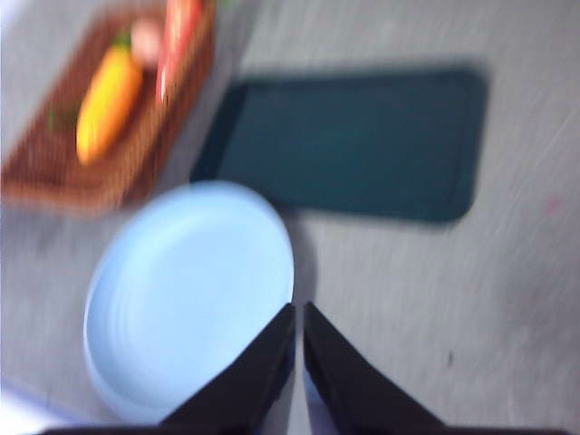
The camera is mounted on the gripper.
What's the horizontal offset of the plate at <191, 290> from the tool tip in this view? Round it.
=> left 9 cm
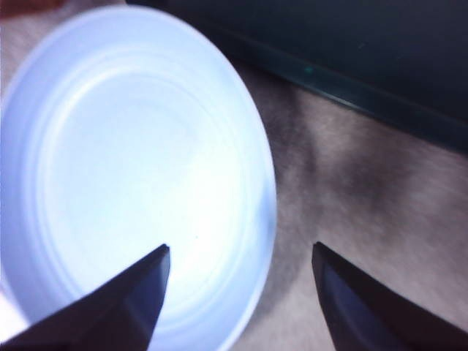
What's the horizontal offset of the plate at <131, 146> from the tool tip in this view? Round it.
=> left 6 cm
